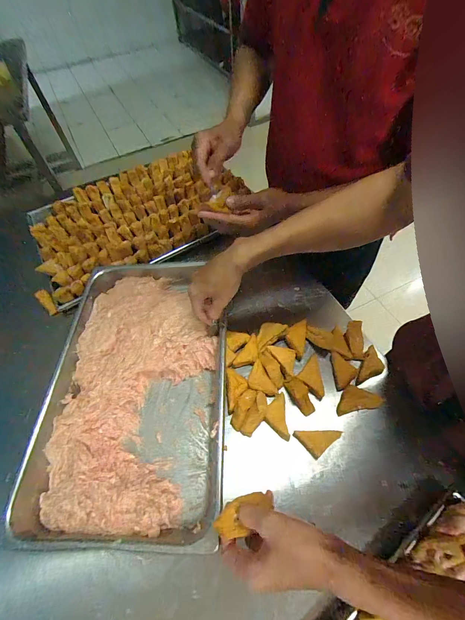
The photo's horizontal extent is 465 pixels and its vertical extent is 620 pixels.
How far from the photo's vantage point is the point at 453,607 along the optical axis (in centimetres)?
24.1

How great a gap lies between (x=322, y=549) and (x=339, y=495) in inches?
8.27

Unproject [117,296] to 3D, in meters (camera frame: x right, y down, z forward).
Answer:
(-0.269, -0.033, 0.661)

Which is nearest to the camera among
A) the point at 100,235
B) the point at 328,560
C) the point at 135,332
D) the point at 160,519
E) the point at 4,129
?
the point at 328,560

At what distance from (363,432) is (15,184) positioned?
228.2 cm

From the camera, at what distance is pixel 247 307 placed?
67.8 cm

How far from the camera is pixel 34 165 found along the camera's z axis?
172.3cm

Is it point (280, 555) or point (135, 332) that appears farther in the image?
point (135, 332)

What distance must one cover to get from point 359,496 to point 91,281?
0.713m

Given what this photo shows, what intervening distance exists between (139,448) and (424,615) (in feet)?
1.418

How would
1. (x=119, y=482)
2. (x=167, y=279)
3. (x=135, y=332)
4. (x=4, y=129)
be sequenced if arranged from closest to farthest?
1. (x=119, y=482)
2. (x=135, y=332)
3. (x=167, y=279)
4. (x=4, y=129)

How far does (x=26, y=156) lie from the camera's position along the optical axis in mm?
1635

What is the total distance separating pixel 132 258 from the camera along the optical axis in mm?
726

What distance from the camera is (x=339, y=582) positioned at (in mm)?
272

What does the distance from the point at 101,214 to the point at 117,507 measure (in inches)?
30.65

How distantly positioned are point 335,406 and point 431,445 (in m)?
0.161

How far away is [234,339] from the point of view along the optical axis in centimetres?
59.7

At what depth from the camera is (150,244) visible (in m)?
0.736

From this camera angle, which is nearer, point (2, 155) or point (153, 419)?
point (153, 419)

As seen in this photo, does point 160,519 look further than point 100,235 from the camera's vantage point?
No

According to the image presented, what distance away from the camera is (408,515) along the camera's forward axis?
43.9cm

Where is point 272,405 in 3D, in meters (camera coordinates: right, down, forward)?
(0.074, 0.175, 0.515)

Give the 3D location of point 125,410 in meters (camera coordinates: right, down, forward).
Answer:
(-0.206, 0.194, 0.542)
